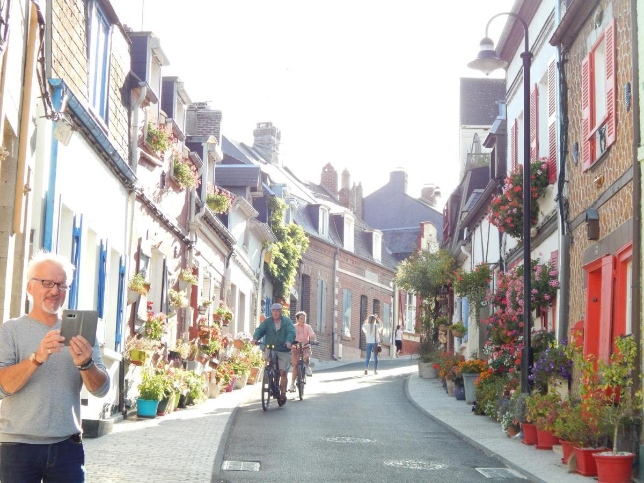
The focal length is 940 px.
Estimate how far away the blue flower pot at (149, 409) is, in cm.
1325.8
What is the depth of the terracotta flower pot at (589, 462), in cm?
880.5
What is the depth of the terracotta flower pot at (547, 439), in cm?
1068.8
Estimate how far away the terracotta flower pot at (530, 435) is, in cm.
1113.3
